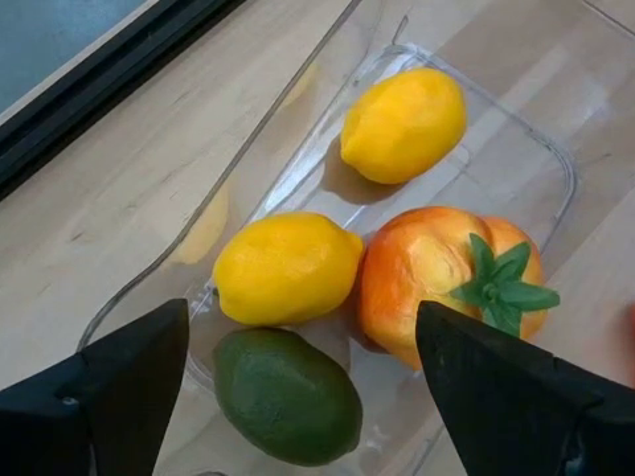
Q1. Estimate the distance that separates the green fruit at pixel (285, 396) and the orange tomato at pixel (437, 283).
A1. About 8.2 cm.

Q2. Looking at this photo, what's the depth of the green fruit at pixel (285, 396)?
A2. About 19.1 cm.

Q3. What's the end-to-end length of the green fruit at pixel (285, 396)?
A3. About 8.0 cm.

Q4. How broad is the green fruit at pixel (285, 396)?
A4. About 5.2 cm.

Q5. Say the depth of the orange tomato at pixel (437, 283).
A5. About 17.0 cm.

